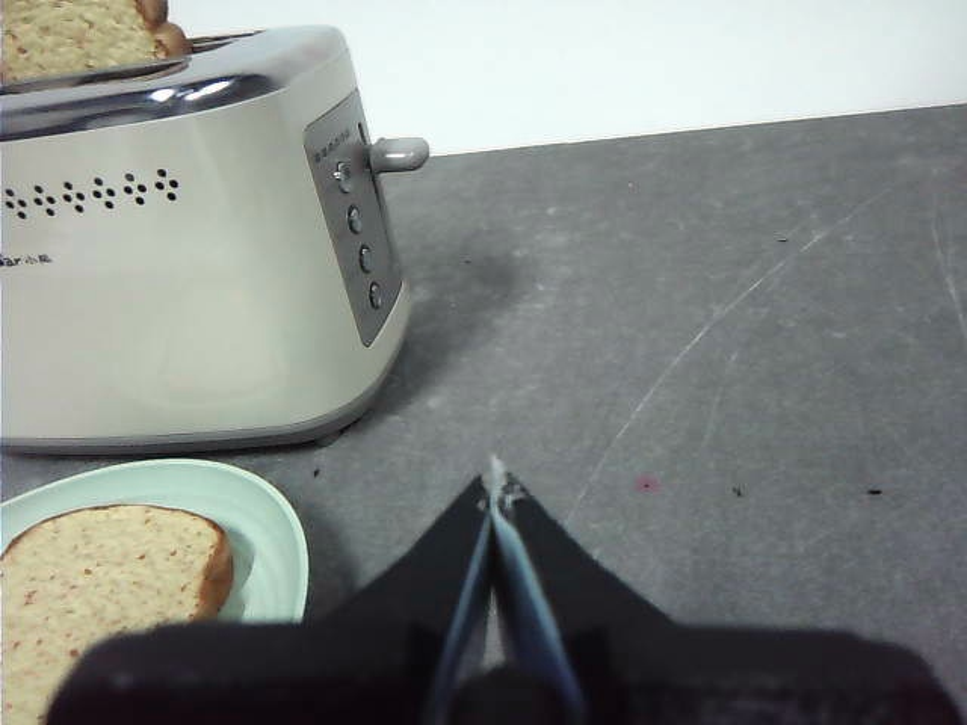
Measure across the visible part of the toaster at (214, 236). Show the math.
Real size ≈ 21.2 cm
Edge pixels: (214, 37), (214, 447)
Size in the image = 447 − 37 = 410 px
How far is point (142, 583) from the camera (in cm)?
26.7
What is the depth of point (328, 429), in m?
0.348
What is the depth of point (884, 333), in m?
0.368
